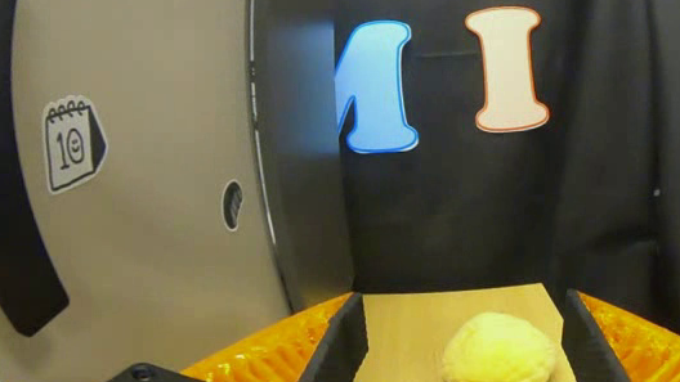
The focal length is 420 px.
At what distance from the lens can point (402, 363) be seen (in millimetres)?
583

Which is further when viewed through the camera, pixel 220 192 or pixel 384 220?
pixel 384 220

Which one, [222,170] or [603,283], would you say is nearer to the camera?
[222,170]

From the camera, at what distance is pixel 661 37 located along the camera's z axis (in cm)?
59.0

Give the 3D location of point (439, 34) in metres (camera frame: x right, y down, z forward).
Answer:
(0.184, -0.348, 0.733)

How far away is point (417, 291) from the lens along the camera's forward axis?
0.866 metres

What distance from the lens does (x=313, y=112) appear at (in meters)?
0.506

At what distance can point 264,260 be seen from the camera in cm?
36.7

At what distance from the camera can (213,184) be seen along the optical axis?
29.1 centimetres

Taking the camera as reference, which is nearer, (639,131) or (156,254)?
(156,254)

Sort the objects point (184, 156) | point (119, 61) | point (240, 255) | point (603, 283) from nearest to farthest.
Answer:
1. point (119, 61)
2. point (184, 156)
3. point (240, 255)
4. point (603, 283)

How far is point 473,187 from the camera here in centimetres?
79.0

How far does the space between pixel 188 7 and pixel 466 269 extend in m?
0.779

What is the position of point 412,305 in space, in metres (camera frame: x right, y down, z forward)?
(0.130, 0.259, 0.780)

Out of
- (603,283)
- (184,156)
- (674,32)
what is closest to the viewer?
(184,156)

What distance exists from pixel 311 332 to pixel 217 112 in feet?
0.721

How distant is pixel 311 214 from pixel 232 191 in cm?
17.0

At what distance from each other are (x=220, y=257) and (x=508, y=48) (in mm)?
707

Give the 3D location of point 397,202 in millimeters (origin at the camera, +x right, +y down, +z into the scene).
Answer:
(113, 27, 815)

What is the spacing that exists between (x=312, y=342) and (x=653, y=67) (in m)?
0.883

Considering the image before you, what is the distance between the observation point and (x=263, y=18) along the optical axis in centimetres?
33.0

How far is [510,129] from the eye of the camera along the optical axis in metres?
0.753

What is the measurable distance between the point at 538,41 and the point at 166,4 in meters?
0.744
